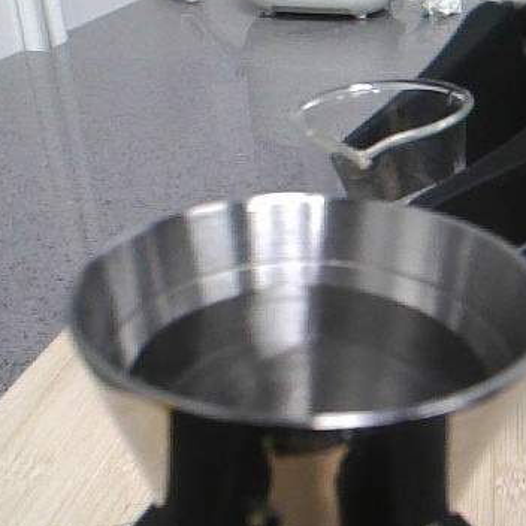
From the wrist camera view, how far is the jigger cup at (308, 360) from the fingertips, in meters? I'd put it at 0.028 m.
